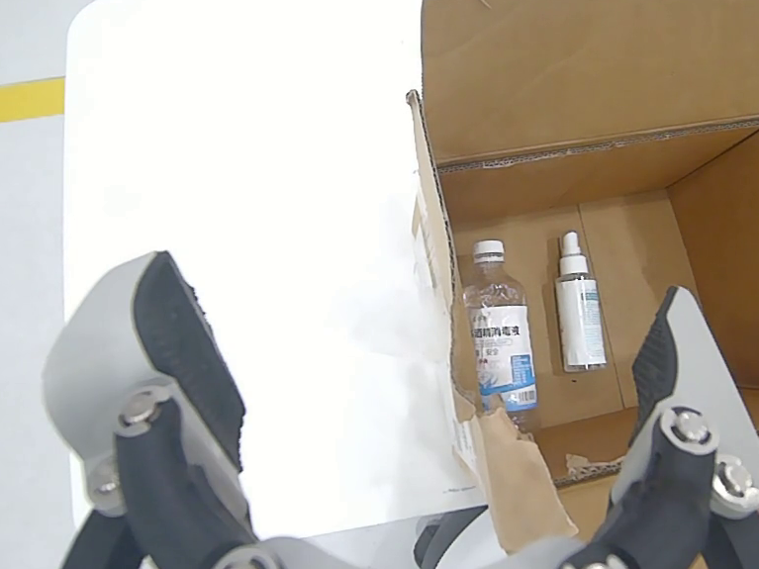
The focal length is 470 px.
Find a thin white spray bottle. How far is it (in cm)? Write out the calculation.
Position in the image: (578, 307)
Edge pixels: (570, 231), (586, 370)
Span in the image = sqrt((586 - 570)**2 + (370 - 231)**2) = 140 px
Actual span ~ 14.0 cm
Depth = focal length * actual span / span in the image = 470 * 14.0 / 140 = 47.0 cm
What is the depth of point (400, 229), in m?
0.499
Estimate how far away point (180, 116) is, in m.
0.499
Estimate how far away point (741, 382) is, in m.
0.466
